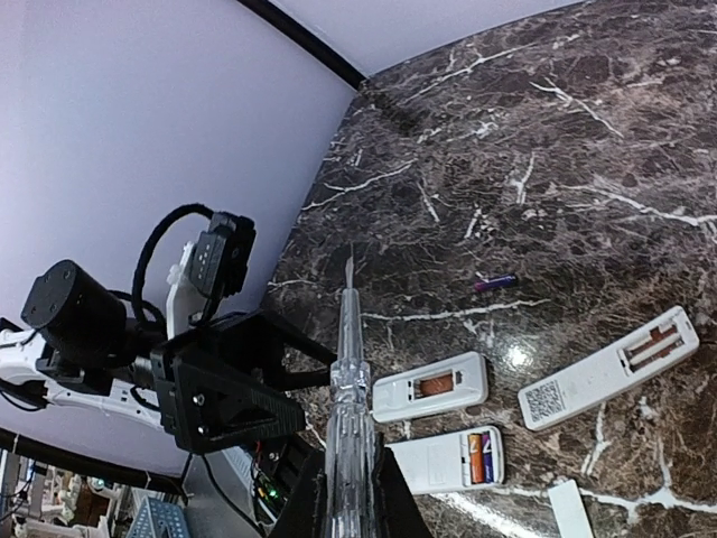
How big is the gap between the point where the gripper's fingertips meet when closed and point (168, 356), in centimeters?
15.6

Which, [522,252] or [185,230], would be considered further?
[185,230]

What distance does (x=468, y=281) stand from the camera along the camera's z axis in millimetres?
390

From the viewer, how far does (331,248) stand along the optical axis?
618 millimetres

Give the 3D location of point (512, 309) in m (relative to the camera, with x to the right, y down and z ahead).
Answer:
(0.155, 0.038, 0.338)

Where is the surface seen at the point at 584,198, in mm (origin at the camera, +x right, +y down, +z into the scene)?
(229, -68, 320)

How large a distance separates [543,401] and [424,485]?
0.435ft

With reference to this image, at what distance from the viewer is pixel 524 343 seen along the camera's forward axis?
1.032 ft

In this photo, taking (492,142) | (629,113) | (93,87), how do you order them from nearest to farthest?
(629,113), (492,142), (93,87)

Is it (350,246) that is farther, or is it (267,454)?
(350,246)

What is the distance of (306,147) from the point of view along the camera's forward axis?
0.82 metres

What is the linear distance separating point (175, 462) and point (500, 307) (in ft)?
2.32

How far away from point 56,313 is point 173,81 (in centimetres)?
60.7

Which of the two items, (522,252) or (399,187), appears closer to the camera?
(522,252)

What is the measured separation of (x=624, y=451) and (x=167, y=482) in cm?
78.7

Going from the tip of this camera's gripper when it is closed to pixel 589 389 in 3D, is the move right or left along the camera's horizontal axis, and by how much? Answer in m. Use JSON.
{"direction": "right", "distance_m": 0.178}

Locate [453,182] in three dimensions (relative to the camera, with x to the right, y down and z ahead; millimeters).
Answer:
(133, -111, 467)

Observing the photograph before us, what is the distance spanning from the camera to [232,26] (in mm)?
691

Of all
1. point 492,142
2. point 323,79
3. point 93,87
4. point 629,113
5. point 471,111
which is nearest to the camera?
point 629,113

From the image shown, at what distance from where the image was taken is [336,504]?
67mm

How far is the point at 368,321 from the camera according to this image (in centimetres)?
48.2

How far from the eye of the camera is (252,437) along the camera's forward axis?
8.02 inches

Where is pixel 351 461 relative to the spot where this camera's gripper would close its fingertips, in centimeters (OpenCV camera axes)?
(0.0, -0.7, -1.1)

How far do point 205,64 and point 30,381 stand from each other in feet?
2.14

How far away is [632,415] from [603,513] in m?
0.08

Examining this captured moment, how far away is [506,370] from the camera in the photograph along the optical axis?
316mm

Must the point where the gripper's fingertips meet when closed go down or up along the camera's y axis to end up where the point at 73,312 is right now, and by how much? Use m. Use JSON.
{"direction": "up", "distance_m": 0.024}
